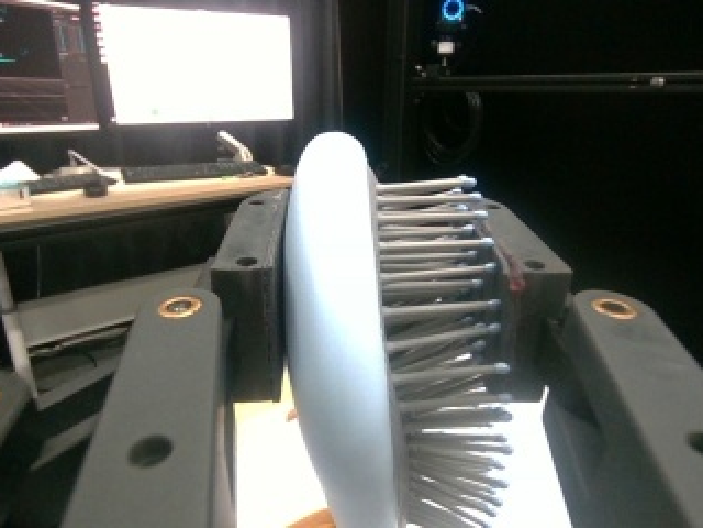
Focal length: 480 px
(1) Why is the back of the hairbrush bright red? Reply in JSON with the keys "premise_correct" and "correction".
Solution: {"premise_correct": false, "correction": "The back of the hairbrush is pale blue, not bright red."}
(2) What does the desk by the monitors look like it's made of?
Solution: The desktop looks like it's made of light-coloured wood.
(3) How far away from the viewer does the spot @ (192, 170) sit, in m? Number only.
Solution: 1.51
(4) Given the surface at (453, 350) and the surface at (625, 40), return the one farther from the camera.
Solution: surface at (625, 40)
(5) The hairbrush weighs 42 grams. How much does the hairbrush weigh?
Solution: The hairbrush weighs 42 grams.
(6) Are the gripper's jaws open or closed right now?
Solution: Partly open, around a brush
